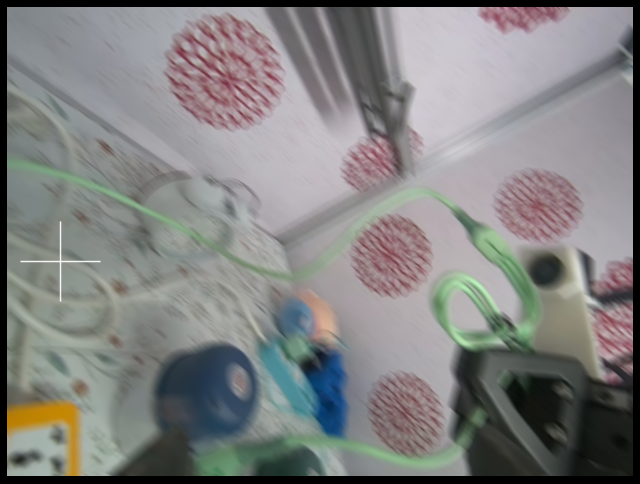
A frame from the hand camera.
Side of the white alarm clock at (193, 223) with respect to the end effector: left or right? left
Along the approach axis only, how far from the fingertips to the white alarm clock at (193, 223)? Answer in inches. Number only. 11.1
